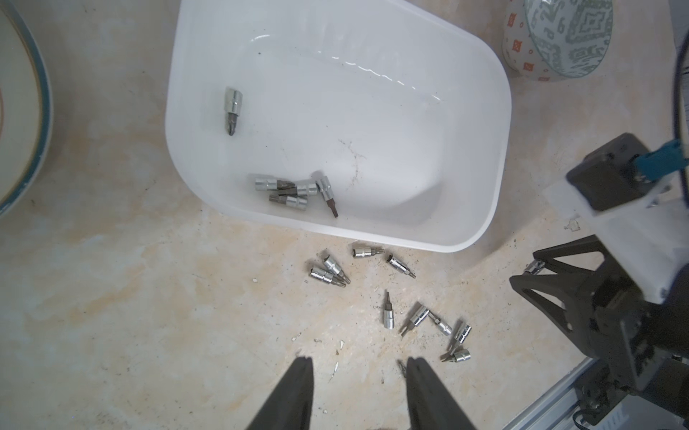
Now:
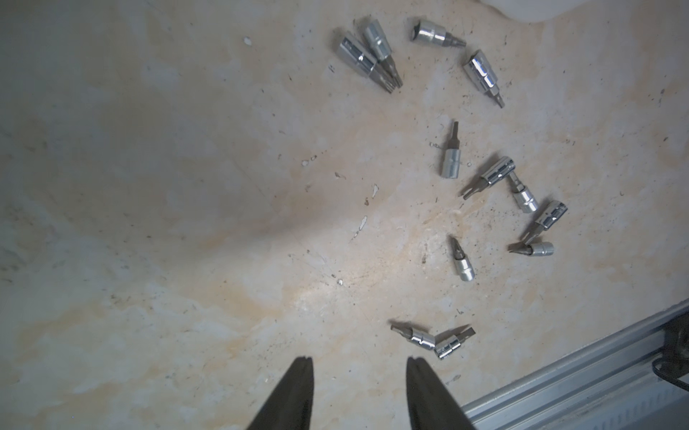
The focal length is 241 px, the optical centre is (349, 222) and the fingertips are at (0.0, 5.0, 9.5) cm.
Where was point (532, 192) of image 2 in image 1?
[447, 320]
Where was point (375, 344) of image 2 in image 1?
out of view
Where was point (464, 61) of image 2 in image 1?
[386, 258]
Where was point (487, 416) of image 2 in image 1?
out of view
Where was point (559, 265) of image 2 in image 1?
[480, 360]
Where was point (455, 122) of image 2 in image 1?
[387, 292]
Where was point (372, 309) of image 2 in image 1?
[351, 425]
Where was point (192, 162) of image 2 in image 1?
[221, 356]
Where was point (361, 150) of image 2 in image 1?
[329, 322]
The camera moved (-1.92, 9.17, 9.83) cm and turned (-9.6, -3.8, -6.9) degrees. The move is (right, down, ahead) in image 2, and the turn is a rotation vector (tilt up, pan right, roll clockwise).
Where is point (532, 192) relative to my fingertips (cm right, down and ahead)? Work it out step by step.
In image 1: (447, 320)
Lens distortion: small, but non-square pixels can throw off triangulation
Depth by eye: about 18.5 cm
Right of the camera = (x - centre x) * depth / focal length = (532 - 349) * 18.5 / 241 = 14.0 cm
Down from the camera = (y - centre y) * depth / focal length = (192 - 222) * 18.5 / 241 = -2.3 cm
From the fingertips = (right, down, depth) - fingertips = (14.0, -2.3, 18.5) - (0.0, 5.0, 9.5) = (14.0, -7.3, 9.0) cm
Between the fingers? no
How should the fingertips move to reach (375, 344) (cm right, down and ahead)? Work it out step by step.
In image 1: out of view, so can't triangulate
Depth by eye: about 18.9 cm
Right of the camera: about 2.0 cm
Down from the camera: about 8.9 cm
From the fingertips = (right, down, depth) - fingertips = (2.0, 8.9, 18.9) - (0.0, 5.0, 9.5) = (2.0, 3.9, 9.4) cm
Between the fingers? no
